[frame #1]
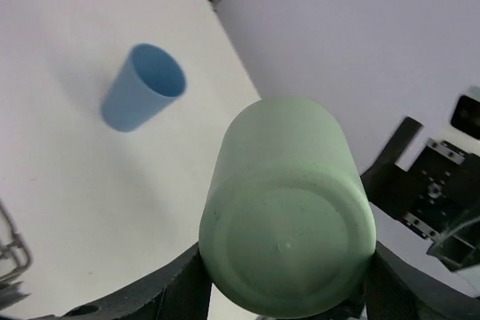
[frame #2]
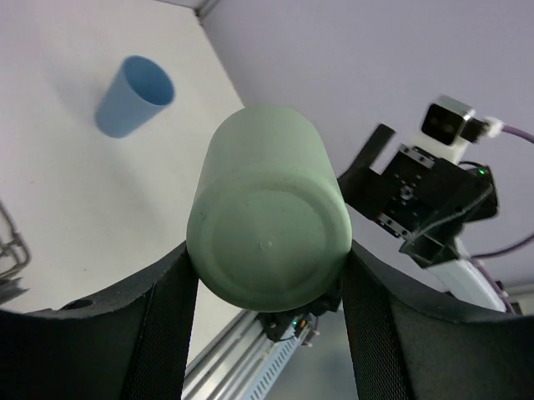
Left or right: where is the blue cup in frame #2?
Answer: Left.
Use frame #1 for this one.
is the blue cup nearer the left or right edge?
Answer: Left.
